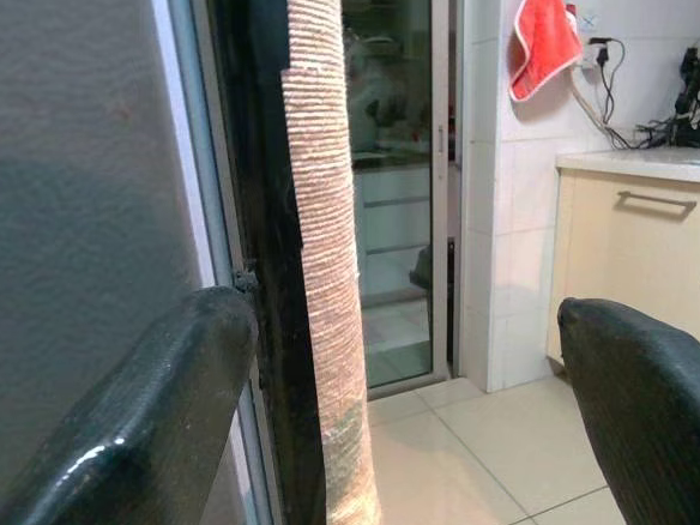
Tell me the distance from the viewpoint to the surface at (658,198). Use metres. 1.115
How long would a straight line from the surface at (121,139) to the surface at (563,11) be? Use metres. 1.322
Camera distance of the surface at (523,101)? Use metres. 1.264
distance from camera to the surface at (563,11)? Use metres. 1.158
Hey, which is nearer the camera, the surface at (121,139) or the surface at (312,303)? surface at (121,139)
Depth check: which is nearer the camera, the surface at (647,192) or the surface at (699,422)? surface at (699,422)
